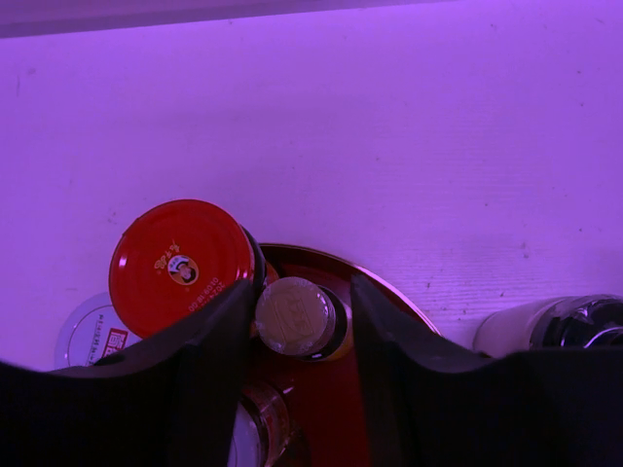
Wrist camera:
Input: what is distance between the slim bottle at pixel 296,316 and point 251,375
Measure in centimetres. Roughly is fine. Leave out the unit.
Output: 16
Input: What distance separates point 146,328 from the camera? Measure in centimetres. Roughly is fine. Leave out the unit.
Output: 16
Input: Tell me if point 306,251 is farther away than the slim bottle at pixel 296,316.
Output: Yes.
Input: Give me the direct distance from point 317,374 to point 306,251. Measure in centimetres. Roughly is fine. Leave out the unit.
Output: 9
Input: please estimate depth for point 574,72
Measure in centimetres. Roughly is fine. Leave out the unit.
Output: 32
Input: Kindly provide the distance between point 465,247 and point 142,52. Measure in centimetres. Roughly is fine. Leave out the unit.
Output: 36
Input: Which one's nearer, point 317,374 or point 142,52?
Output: point 317,374
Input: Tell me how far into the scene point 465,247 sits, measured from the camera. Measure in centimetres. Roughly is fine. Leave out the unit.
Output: 29
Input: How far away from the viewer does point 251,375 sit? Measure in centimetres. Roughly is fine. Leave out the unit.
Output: 28
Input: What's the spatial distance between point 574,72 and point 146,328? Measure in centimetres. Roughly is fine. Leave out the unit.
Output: 38
